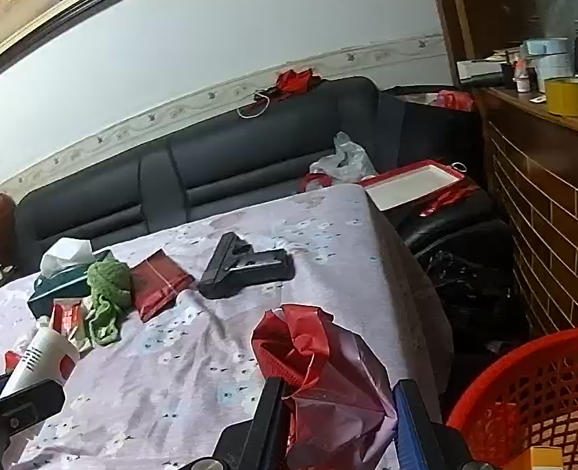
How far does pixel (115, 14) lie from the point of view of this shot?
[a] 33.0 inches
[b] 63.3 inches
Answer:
b
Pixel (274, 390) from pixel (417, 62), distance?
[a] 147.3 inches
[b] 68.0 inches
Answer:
b
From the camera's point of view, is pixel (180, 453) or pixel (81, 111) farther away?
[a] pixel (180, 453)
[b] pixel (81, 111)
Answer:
b
